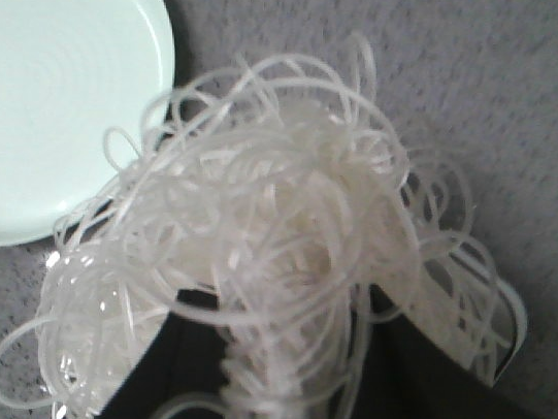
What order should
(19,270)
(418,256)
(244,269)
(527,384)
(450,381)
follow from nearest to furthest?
1. (450,381)
2. (244,269)
3. (418,256)
4. (527,384)
5. (19,270)

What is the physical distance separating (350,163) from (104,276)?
3.18 inches

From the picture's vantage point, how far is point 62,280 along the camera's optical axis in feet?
0.630

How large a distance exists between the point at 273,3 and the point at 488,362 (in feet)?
0.709

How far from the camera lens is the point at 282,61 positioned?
28.0 cm

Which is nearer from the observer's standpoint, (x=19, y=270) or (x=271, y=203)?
(x=271, y=203)

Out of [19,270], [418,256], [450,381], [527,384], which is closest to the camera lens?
[450,381]

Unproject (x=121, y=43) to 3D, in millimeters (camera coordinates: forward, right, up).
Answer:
(283, -89, 93)

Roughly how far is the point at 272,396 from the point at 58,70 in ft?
0.850

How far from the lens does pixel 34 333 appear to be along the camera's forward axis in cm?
26.4

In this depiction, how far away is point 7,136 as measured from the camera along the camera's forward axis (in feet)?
0.922

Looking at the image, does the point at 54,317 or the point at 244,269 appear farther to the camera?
the point at 54,317

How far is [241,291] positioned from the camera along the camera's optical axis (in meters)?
0.103

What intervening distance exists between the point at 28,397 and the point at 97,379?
13.2 cm

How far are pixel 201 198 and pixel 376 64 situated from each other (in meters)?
0.187

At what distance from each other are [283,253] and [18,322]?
21.4cm

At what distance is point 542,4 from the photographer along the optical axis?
0.911ft

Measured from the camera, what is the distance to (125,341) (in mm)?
153

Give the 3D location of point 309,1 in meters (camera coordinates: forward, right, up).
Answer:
(0.285, 0.018, 0.118)

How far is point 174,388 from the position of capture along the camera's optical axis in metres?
0.079

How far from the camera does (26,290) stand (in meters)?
0.270

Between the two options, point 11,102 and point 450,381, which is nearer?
point 450,381

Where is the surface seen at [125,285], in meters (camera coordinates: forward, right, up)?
(0.143, -0.043, -0.021)
